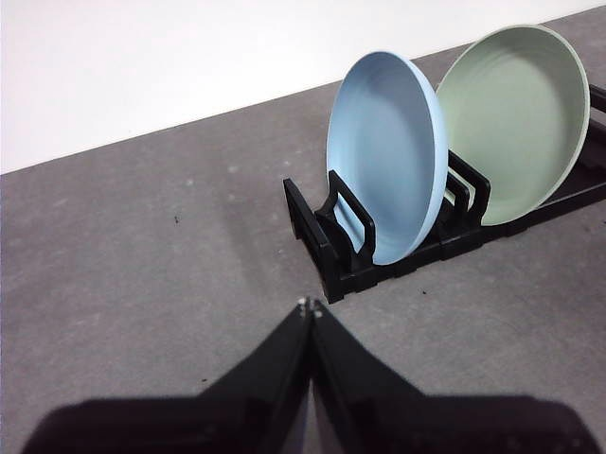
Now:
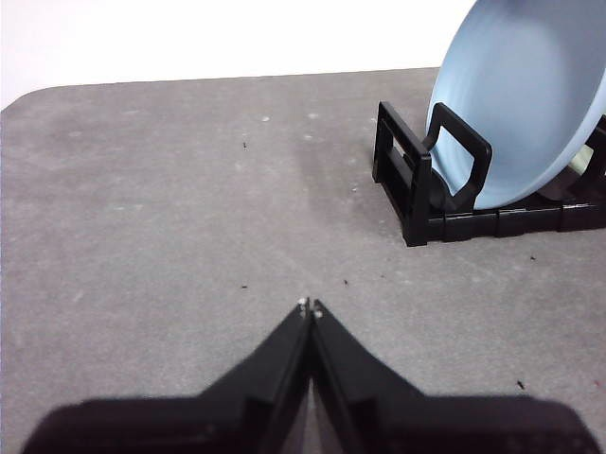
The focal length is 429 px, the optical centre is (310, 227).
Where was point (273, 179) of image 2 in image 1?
[208, 255]
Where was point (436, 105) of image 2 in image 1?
[330, 172]
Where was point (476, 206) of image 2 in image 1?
[375, 262]
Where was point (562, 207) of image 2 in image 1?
[441, 243]
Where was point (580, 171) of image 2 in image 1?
[452, 205]
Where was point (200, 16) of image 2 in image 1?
[101, 87]
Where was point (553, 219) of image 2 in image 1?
[437, 253]
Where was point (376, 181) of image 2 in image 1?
[297, 237]
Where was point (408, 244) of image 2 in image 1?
[329, 301]
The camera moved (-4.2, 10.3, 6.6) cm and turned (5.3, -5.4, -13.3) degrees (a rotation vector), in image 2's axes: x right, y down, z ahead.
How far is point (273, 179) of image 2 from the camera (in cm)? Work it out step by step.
In image 1: (208, 255)
Lens distortion: small
Corrected for the turn = (208, 255) rotated by (-5.3, 5.4, 13.3) degrees = (241, 275)
Disparity in y = 275 − 179 = 96 px
Pixels from centre = 275 − 227 = 48 px
Depth = (focal length × move down − pixels from centre × move ahead) / disparity = (429 × 10.3 − 48 × 6.6) / 96 = (4418.7 − 316.8) / 96 = 4101.9 / 96 = 42.7 cm
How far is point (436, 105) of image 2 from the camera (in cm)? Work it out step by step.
In image 1: (330, 172)
Lens distortion: small
Corrected for the turn = (330, 172) rotated by (-5.3, 5.4, 13.3) degrees = (378, 222)
Disparity in y = 222 − 105 = 117 px
Pixels from centre = 222 − 227 = -5 px
Depth = (focal length × move down − pixels from centre × move ahead) / disparity = (429 × 10.3 − (-5) × 6.6) / 117 = (4418.7 − (-33)) / 117 = 4451.7 / 117 = 38.0 cm
